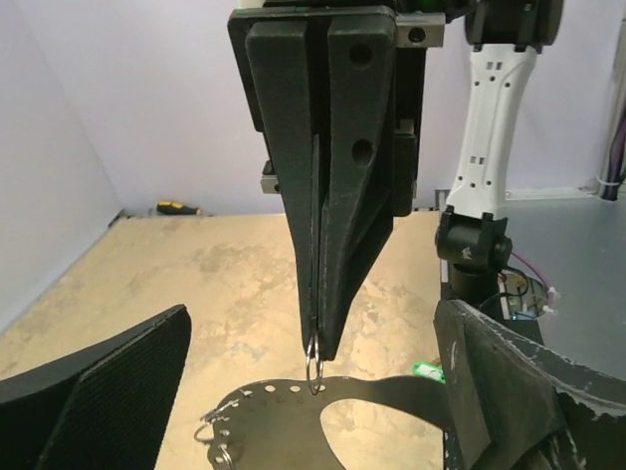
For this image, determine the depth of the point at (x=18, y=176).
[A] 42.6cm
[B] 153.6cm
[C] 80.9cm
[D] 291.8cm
[C]

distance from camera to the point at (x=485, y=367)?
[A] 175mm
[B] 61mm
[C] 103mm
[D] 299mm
[C]

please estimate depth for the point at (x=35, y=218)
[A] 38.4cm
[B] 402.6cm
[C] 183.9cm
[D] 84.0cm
[D]

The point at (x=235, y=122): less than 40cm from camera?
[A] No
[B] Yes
[A]

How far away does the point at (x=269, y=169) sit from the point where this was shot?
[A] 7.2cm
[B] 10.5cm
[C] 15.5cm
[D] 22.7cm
[D]

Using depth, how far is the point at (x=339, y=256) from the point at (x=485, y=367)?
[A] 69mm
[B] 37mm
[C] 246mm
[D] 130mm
[A]

